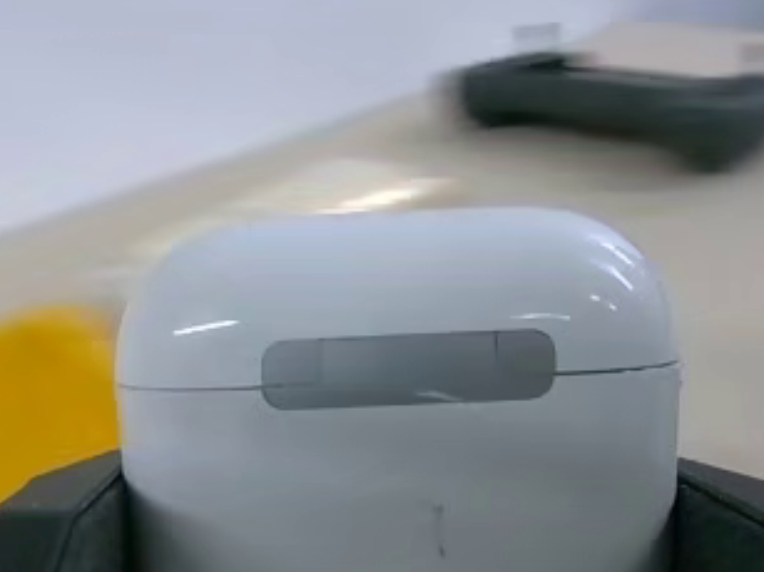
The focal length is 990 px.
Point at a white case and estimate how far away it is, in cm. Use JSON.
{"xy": [399, 468], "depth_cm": 8.6}
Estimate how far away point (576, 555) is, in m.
0.087
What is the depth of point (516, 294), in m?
0.085
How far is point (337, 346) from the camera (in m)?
0.085
